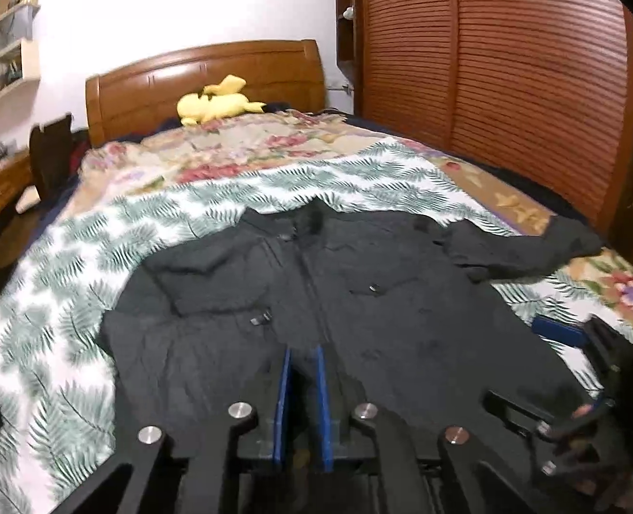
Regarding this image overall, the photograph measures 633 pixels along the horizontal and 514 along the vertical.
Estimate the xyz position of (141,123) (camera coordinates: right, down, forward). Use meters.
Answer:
(-0.957, -0.768, 1.317)

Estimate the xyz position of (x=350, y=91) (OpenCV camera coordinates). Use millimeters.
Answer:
(246, -1156, 1827)

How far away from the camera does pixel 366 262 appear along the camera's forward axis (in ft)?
1.473

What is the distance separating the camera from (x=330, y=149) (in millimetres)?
990

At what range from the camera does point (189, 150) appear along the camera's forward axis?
3.725ft

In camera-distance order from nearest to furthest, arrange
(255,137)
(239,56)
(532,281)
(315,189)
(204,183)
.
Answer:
(532,281) < (315,189) < (204,183) < (255,137) < (239,56)

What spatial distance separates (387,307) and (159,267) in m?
0.342

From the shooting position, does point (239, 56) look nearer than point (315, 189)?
No

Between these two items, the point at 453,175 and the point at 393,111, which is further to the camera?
the point at 393,111

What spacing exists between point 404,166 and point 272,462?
82.7 cm

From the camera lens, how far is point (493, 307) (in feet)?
1.151

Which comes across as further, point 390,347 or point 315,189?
point 315,189

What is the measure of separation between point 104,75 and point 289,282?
1767mm

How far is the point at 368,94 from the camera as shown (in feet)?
4.724

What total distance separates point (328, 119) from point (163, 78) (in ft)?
3.201

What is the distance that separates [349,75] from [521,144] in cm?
139.7

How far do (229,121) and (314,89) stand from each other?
66.2 centimetres

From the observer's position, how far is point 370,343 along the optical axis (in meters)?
0.325

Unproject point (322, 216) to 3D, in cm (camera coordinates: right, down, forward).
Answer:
(1.0, -7.5, 54.6)

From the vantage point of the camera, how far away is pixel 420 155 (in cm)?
79.9

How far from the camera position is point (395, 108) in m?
1.273

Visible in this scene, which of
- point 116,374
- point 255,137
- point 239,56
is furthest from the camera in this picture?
point 239,56

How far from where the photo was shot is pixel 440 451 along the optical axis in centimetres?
5.9
